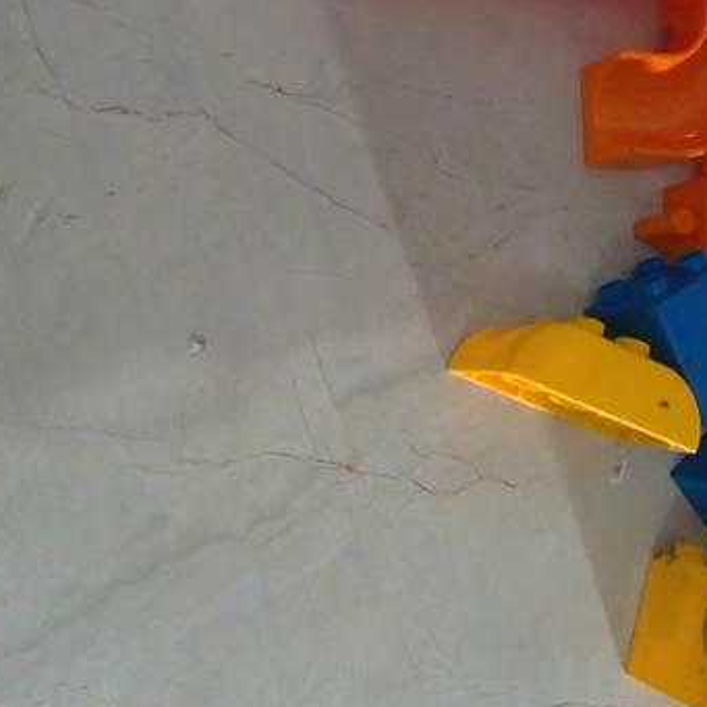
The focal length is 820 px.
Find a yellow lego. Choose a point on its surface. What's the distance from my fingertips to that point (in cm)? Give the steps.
Where the fingertips would meet: pixel (297, 607), depth: about 9.3 cm
Yellow lego: pixel (558, 368), depth: about 20.8 cm
Ahead = object depth - fingertip depth = 20.8 - 9.3 = 11.5 cm
Right of the fingertips: about 6.8 cm
Down from the fingertips: about -1.8 cm
Straight-line distance = sqrt(ahead^2 + right^2 + down^2) = sqrt(11.5^2 + 6.8^2 + (-1.8)^2) = 13.5 cm
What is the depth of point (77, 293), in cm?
20.2
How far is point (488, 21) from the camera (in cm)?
24.4
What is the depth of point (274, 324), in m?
0.22
